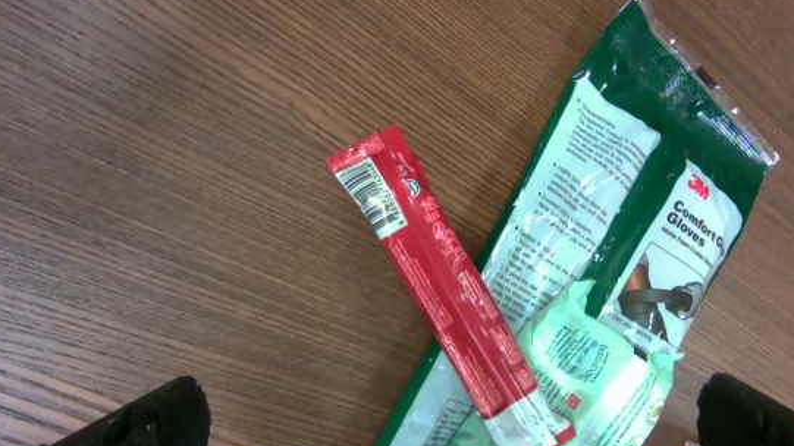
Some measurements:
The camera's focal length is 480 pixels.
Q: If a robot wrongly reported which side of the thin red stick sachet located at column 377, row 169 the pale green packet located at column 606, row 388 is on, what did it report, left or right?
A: left
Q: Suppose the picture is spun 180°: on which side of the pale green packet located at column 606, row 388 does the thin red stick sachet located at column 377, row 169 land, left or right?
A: right
